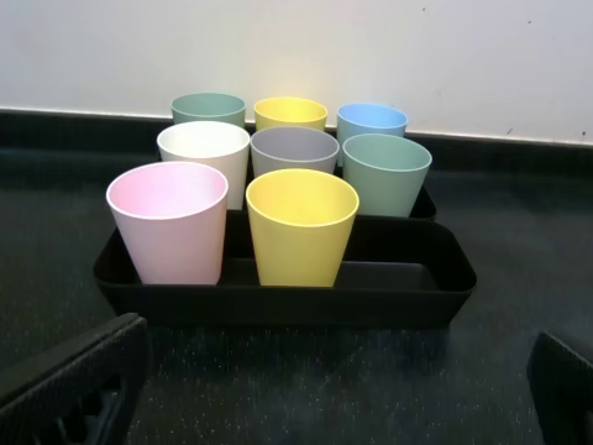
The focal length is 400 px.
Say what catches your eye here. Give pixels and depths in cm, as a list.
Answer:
- tray (304, 303): 26.9 cm

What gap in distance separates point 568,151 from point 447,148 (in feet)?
0.53

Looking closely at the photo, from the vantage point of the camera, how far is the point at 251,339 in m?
0.28

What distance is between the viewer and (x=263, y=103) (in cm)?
42.9

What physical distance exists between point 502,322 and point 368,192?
146mm

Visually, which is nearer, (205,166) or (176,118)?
(205,166)

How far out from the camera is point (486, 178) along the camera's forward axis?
0.50 metres

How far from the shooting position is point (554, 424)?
77mm

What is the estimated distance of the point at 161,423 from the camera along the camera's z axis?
0.23m

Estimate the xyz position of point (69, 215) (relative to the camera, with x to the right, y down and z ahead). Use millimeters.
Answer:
(-213, -6, 388)

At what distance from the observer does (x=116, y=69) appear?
440mm

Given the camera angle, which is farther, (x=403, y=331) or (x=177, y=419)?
(x=403, y=331)

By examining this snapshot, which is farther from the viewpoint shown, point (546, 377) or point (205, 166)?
point (205, 166)

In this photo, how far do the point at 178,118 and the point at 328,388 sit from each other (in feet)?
0.93

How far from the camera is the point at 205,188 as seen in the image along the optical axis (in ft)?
0.96

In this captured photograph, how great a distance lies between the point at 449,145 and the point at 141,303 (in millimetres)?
389

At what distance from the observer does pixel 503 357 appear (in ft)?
0.90

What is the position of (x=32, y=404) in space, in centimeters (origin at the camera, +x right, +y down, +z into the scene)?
(-4.3, 3.0, 6.7)
